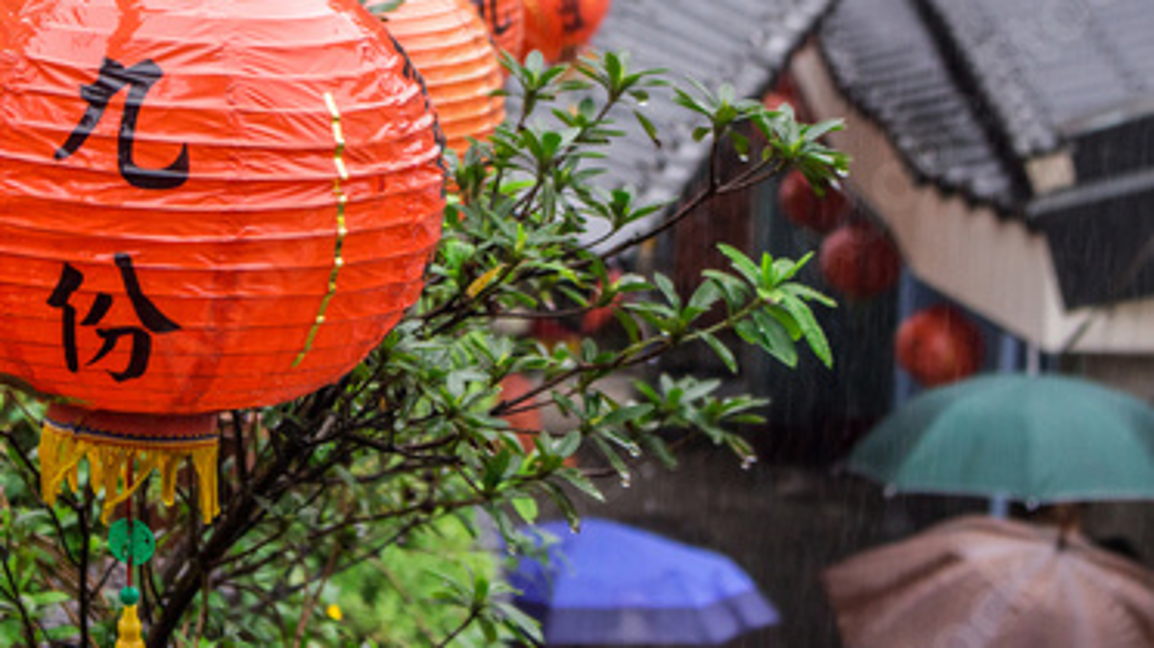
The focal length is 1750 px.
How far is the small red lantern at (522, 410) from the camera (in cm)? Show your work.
Edge pixels: (507, 375), (533, 449)
Real size ≈ 29.0 cm
Apparent size = √((533 − 507)² + (449 − 375)²) = 78 px
Depth = focal length × real size ÷ apparent size = 1750 × 29.0 ÷ 78 = 650.6 cm
